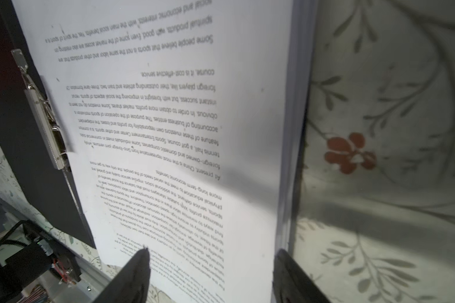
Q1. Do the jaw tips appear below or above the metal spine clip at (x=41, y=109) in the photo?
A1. below

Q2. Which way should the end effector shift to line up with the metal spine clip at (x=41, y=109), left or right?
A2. left

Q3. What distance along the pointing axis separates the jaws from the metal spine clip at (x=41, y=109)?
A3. 10.2 cm

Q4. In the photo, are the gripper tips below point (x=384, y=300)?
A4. no

